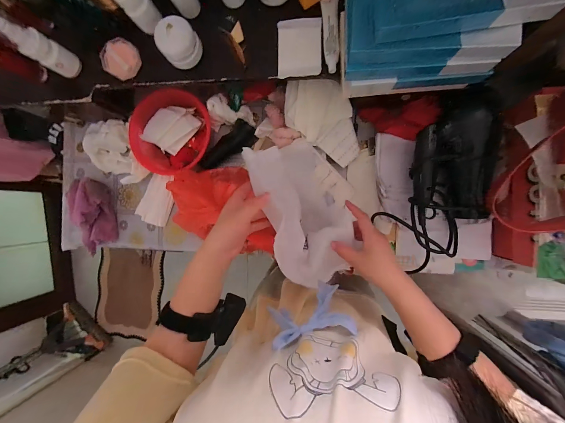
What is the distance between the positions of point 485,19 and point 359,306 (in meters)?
0.438

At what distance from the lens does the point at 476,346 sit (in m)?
0.494

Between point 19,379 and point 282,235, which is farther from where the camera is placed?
point 19,379

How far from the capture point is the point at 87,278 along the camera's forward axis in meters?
1.294

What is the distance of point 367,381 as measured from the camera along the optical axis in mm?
190

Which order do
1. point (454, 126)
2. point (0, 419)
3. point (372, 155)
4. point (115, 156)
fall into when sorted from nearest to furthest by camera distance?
point (454, 126) < point (372, 155) < point (115, 156) < point (0, 419)

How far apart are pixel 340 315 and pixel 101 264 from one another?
4.937 feet

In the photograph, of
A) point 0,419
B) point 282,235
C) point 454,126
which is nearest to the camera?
point 282,235

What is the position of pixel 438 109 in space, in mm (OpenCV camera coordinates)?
(270, -176, 410)

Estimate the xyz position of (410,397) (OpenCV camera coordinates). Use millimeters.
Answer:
(92, 134, 171)

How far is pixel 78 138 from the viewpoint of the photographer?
1.874 feet

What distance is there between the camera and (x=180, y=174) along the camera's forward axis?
19.59 inches

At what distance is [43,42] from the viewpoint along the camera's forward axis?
0.374 meters

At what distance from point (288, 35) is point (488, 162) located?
0.378 meters

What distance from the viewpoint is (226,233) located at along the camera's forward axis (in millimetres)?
324

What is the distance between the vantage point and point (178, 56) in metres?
0.378

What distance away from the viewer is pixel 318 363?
21.6 cm

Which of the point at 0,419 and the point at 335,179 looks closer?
the point at 335,179

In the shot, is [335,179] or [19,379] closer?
[335,179]

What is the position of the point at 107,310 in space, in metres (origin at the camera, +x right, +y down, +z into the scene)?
(-0.994, 0.565, 1.350)

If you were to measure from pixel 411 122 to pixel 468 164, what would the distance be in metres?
0.120

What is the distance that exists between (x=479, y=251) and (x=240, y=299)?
44.6cm

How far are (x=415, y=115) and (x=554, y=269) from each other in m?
0.326
